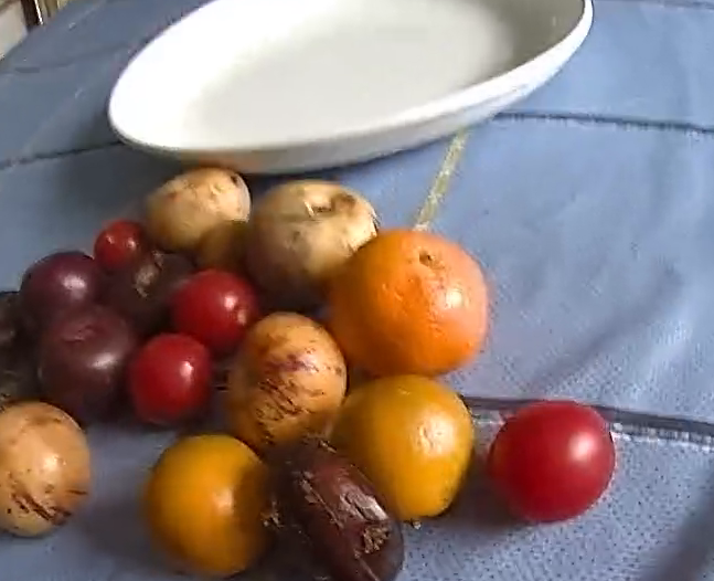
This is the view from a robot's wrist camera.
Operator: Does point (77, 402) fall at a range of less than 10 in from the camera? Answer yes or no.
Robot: yes
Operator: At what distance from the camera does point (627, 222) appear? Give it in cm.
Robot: ~24.2 cm
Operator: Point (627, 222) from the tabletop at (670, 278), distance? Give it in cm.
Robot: ~3.2 cm
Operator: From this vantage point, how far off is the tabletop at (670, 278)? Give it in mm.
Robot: ~218 mm
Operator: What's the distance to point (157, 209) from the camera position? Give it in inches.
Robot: ~10.6 in
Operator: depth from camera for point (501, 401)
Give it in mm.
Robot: ~198 mm
